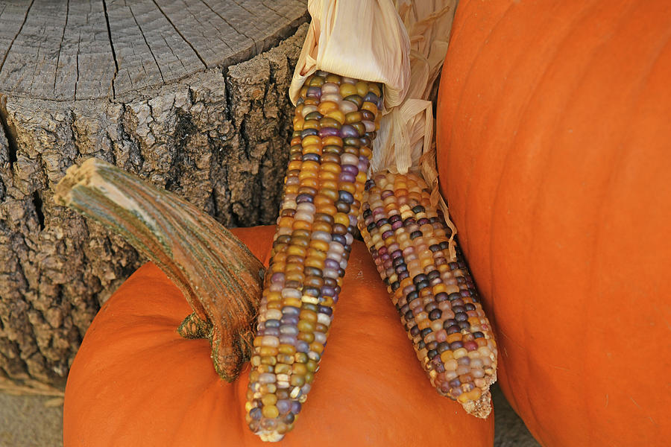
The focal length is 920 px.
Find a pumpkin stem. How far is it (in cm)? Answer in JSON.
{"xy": [177, 254], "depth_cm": 43.6}
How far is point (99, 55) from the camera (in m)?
0.544
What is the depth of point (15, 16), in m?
0.569
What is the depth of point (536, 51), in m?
0.451
